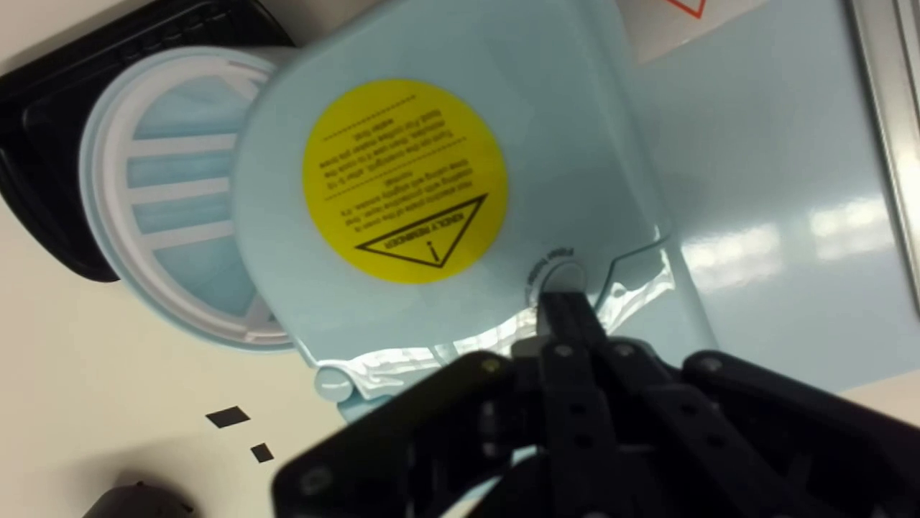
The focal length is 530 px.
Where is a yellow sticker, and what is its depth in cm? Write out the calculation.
Pixel: (404, 164)
Edge pixels: (303, 181), (506, 181)
Size in pixels = 506 - 303 = 203 px
Physical size ≈ 6.4 cm
Distance = focal length * physical size / size in pixels = 530 * 6.4 / 203 = 16.7 cm
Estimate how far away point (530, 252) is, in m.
0.168
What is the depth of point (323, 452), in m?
0.093
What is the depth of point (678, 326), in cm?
17.4
